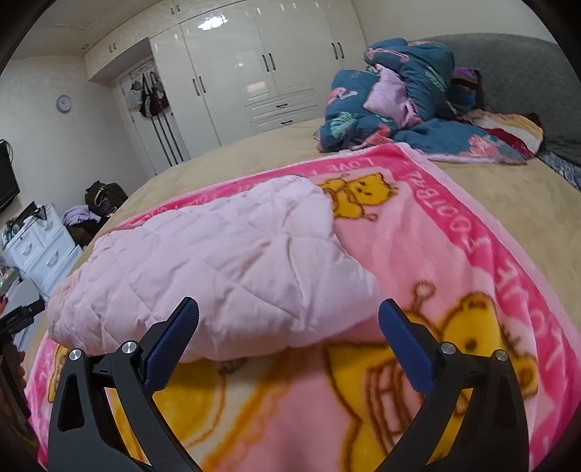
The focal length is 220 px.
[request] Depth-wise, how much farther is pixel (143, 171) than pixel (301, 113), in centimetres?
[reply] 54.8 cm
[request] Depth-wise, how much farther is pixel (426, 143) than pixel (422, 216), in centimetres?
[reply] 21.4 cm
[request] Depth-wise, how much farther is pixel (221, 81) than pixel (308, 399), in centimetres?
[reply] 173.3 cm
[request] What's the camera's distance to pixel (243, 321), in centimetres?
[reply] 17.2 cm
